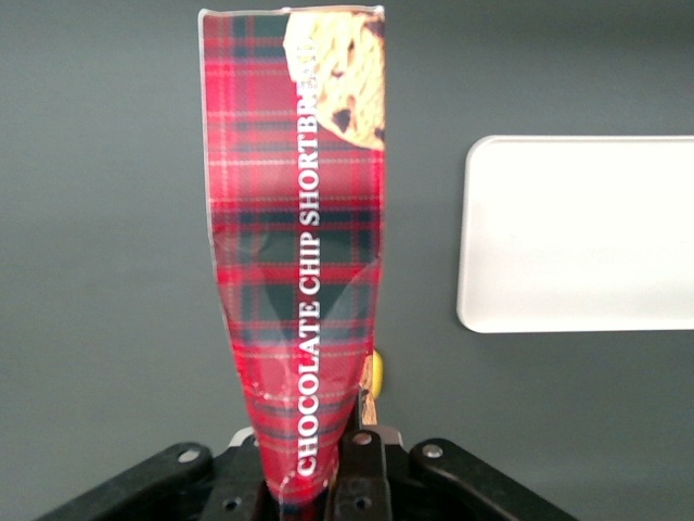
Which of these is closer to the viewer: the spot at 221,86 or the spot at 125,417?
the spot at 221,86

How far is the spot at 125,417 located from the spot at 643,175, in mm?
768 mm

How far is the spot at 92,172 to the spot at 675,176, in mm?
732 mm

What's the spatial distance between the spot at 542,151 and the spot at 221,86, in mm?
531 mm

What's the camera's distance to the spot at 643,175, in mm?
531 mm

i need the depth for the spot at 92,172
(Unit: mm)
517 mm

What depth would a depth sensor at the camera report for the spot at 542,151, in mm?
525 mm

Guess how far the spot at 482,314 is from the lens. (Unit: mm)
573 mm

